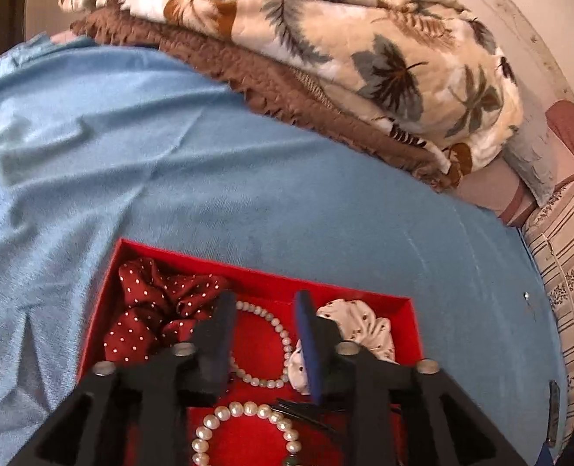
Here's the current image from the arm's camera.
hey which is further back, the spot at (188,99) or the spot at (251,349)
the spot at (188,99)
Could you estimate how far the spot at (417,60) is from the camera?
about 301 millimetres
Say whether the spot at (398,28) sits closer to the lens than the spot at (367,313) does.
no
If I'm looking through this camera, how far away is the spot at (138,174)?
about 207 millimetres
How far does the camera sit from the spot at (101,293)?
about 115 millimetres
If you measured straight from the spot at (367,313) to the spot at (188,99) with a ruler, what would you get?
about 317 millimetres
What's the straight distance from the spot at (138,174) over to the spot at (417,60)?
about 399 millimetres
